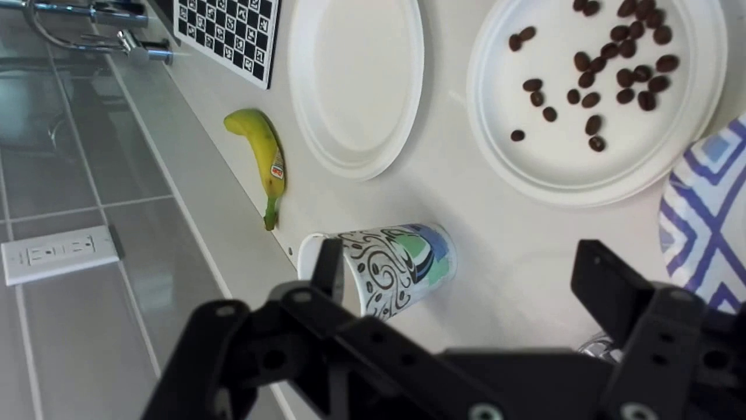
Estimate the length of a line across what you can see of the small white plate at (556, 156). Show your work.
Actual size ≈ 14.4 cm
Opposite edges: (469, 103), (717, 103)
Size in the image = 717 - 469 = 248 px
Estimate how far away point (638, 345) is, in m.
0.09
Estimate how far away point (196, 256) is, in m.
0.58
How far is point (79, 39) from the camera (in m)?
0.83
